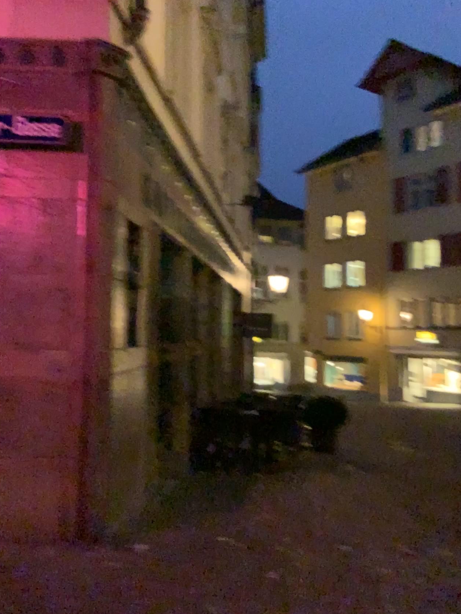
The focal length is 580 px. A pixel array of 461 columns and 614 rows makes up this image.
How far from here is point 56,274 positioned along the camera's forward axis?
4.02 meters

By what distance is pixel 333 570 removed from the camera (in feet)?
12.0

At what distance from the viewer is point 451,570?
3.70m

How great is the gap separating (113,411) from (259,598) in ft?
5.16

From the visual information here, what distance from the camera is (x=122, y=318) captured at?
13.5ft

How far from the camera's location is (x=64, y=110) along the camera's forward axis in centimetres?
402

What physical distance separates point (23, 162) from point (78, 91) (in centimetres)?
64

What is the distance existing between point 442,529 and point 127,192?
130 inches

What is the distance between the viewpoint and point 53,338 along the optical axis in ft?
13.1

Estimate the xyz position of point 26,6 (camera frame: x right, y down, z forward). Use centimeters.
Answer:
(-146, -216, 409)

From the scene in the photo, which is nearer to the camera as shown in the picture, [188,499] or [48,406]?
[48,406]

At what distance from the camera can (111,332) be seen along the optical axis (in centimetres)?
405

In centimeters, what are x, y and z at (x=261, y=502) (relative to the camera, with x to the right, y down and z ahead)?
(25, 154, 467)

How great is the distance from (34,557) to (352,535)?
210cm

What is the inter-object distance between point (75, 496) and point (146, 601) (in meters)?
1.22

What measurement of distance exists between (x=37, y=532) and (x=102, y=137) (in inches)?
107

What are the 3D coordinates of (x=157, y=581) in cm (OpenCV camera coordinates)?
(-40, 150, 325)

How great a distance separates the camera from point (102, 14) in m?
4.21

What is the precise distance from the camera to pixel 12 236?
3975mm
